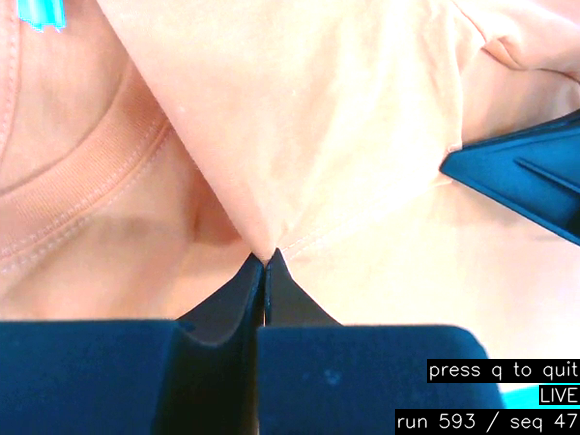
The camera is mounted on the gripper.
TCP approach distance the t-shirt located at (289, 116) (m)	0.05
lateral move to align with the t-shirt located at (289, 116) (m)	0.01 to the right
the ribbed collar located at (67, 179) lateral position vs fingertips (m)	0.07 to the left
